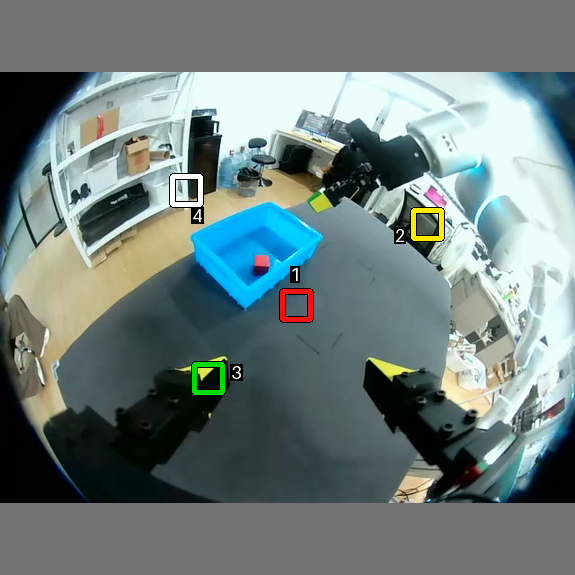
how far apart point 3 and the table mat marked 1 About 292 mm.
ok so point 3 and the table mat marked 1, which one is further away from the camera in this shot The table mat marked 1.
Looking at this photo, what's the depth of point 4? About 1341 mm.
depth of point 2 About 1079 mm.
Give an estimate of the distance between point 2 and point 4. About 2036 mm.
